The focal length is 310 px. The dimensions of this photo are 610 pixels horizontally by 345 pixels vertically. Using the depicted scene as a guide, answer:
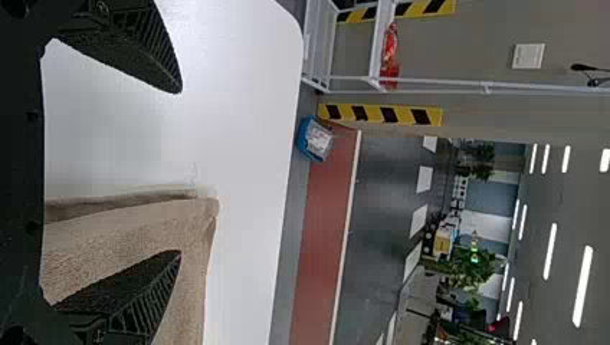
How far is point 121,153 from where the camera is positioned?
8.99 inches

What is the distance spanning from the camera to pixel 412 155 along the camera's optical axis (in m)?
5.405

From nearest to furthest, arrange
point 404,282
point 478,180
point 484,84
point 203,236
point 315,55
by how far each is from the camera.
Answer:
1. point 203,236
2. point 484,84
3. point 315,55
4. point 404,282
5. point 478,180

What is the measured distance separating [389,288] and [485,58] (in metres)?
4.417

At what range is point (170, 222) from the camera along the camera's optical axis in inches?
9.97

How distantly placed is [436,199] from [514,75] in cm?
852.6

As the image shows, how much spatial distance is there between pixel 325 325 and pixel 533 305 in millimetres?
7367

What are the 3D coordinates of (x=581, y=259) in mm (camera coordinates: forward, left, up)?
(5012, -4495, -1437)

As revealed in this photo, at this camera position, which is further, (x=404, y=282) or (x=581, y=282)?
(x=404, y=282)

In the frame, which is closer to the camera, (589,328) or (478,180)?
(589,328)

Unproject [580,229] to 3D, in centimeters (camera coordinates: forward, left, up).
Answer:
(527.6, -471.0, -99.6)

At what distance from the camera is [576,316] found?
4.735 meters

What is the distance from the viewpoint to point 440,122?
178.2cm

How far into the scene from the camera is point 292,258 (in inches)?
83.96

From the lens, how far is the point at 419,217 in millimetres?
7071

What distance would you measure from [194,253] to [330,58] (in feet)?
6.393

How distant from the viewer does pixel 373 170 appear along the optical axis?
3546 millimetres

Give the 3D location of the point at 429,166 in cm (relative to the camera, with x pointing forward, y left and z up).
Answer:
(733.3, -292.9, 12.1)

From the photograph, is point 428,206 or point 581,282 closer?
point 581,282

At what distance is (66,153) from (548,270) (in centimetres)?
871.4

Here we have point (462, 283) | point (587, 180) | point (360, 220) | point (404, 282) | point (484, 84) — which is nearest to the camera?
point (484, 84)

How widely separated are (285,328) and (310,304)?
14.19 inches

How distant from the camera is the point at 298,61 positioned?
407 millimetres
